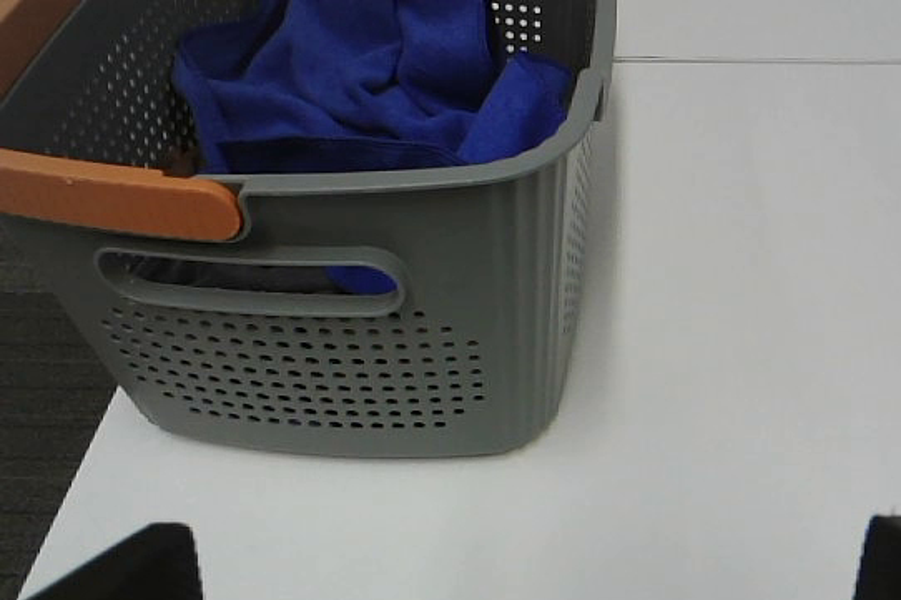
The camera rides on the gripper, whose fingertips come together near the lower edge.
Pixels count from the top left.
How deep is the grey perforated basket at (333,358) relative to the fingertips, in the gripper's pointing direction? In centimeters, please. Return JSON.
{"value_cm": 23.5}

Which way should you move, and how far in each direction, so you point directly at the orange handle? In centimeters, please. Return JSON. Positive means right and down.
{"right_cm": -13.8, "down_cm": -2.6}

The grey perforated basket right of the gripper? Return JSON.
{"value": false}

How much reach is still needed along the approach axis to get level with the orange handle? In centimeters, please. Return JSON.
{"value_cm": 18.5}

